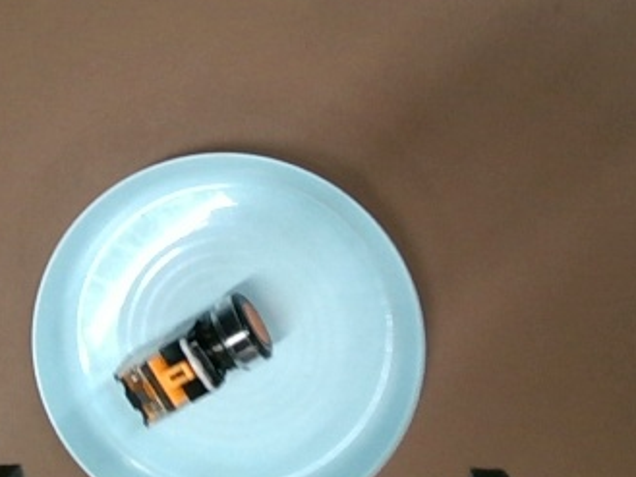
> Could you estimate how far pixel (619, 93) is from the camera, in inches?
I'd estimate 14.1 in.
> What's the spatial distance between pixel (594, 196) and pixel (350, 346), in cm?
The distance is about 13.9 cm.
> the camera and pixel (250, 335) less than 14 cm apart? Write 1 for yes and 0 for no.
0
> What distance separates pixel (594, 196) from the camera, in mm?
It's 366 mm away.
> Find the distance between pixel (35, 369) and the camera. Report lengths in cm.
That's 35.6 cm.
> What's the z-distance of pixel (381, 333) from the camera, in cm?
Close to 36.6 cm.
